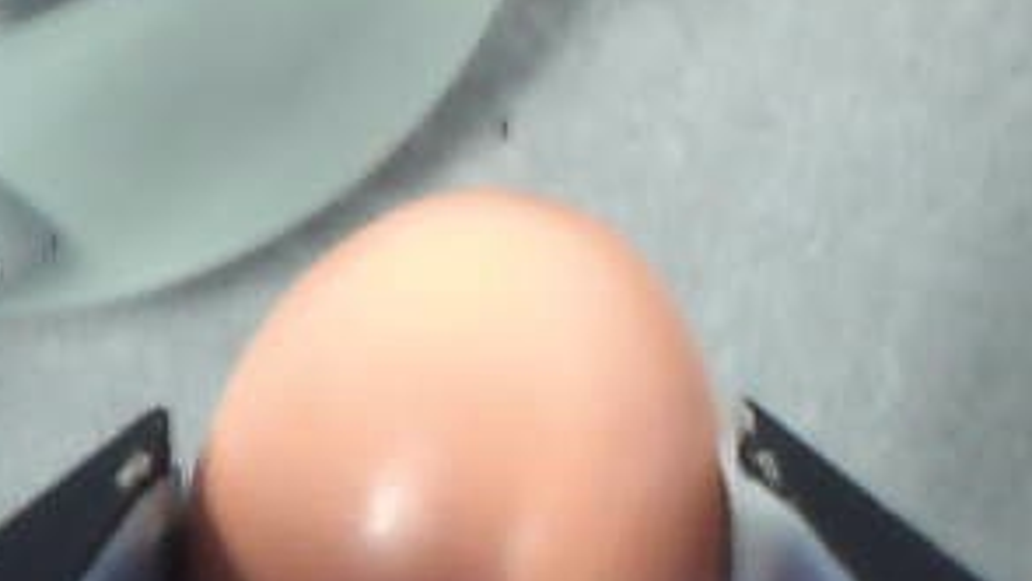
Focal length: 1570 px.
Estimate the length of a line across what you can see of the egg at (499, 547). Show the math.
Real size ≈ 4.0 cm
Endpoints: (183, 547), (725, 547)
Size in pixels = 725 − 183 = 542 px
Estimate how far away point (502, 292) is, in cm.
11.7
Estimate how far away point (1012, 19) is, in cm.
38.2
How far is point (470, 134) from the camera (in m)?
0.387
